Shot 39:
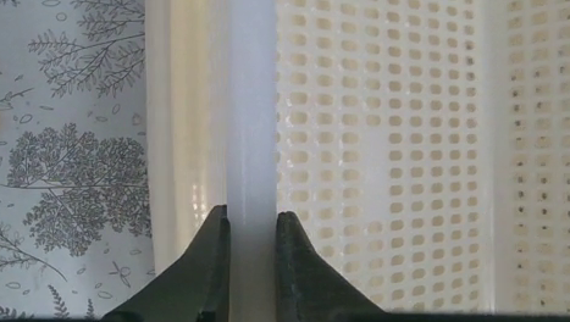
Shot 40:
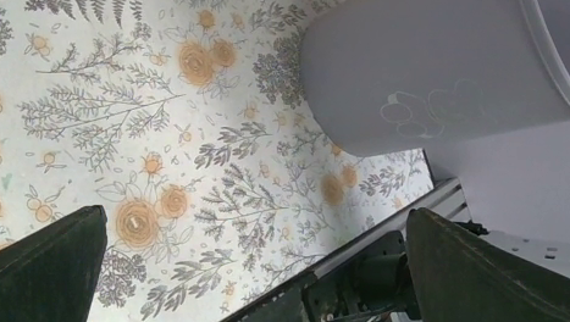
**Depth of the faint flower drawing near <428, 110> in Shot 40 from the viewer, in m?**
approximately 0.535 m

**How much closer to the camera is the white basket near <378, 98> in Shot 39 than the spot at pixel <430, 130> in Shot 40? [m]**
0.257 m

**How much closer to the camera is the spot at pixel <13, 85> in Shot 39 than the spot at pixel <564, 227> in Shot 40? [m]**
0.425 m

